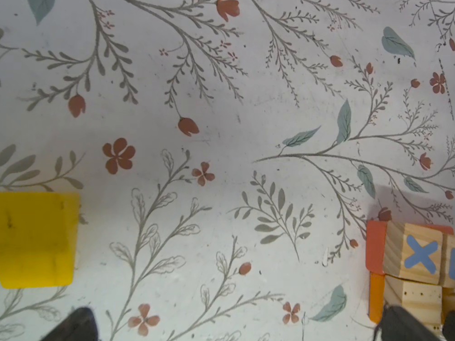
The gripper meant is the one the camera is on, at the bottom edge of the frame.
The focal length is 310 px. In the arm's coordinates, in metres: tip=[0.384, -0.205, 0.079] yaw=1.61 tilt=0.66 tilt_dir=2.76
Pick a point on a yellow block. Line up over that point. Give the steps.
Yellow block: at (27, 224)
Going straight down, the gripper lands at: (196, 269)
Error right in the picture ≈ -0.072 m
Error up in the picture ≈ 0.027 m
Picture right, in the arm's axes = (cos(yaw), sin(yaw)) = (cos(1.61), sin(1.61)) = (-0.039, 0.999)
Picture up, in the arm's axes = (-sin(yaw), cos(yaw)) = (-0.999, -0.039)
Move = error right × picture right + error up × picture up = -0.072 × (-0.039, 0.999) + 0.027 × (-0.999, -0.039) = (-0.024, -0.073) m
Target = tip + move = (0.384, -0.205) + (-0.024, -0.073) = (0.360, -0.278) m
Length of the move = √((-0.024)² + (-0.073)²) = 0.077 m
Lined up to begin with (within 0.02 m)? 0.077 ≥ 0.02, so no
